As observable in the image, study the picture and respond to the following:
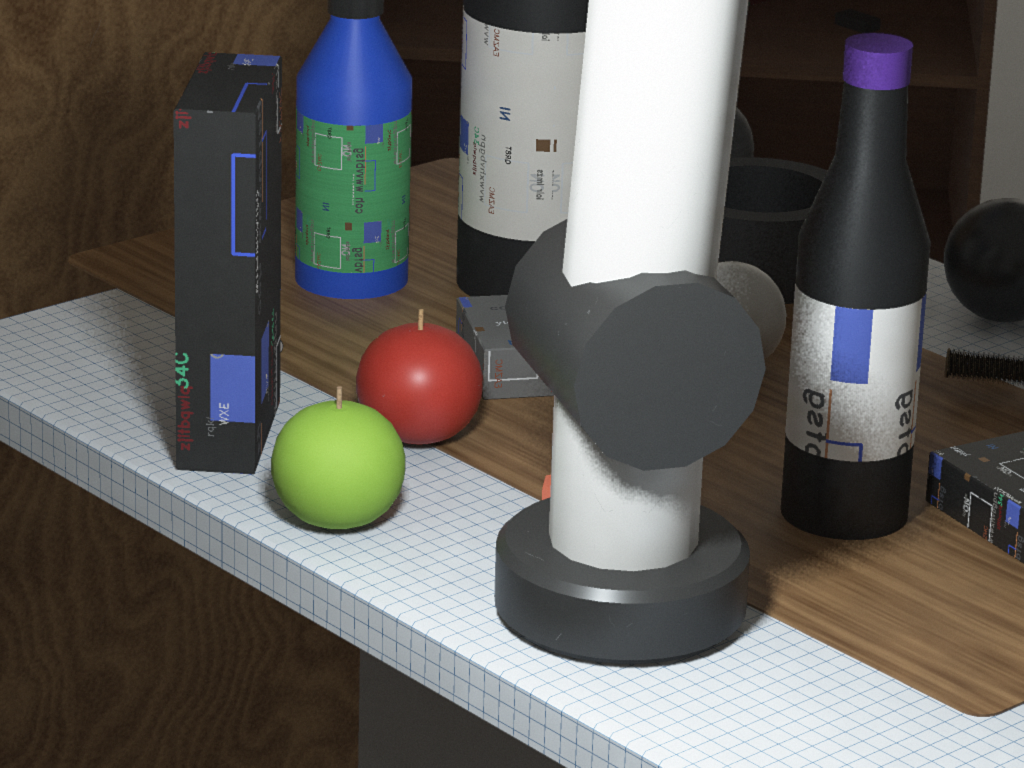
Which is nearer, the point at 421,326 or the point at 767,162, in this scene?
the point at 421,326

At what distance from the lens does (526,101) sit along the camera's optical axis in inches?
72.01

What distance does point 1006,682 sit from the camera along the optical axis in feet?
4.909

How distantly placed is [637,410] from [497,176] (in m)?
0.415

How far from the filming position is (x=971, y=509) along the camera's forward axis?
163.2 cm

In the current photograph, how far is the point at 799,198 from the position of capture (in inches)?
76.97

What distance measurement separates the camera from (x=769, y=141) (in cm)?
392.0

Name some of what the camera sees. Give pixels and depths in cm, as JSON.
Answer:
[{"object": "box", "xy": [227, 261], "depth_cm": 163.0}]

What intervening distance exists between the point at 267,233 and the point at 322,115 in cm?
19.3

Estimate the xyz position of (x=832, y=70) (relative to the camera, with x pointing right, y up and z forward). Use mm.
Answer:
(326, 319, 3559)

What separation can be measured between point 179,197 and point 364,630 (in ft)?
0.731

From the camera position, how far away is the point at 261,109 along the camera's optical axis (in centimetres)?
162.1

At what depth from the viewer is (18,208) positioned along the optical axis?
7.159 feet

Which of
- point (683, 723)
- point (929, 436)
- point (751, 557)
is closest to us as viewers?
point (683, 723)

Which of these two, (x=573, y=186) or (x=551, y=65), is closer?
(x=573, y=186)

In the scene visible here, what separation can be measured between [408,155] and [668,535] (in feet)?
1.420

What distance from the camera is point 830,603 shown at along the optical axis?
5.121ft

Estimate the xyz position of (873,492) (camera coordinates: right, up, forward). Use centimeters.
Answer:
(16.7, -5.0, 161.5)
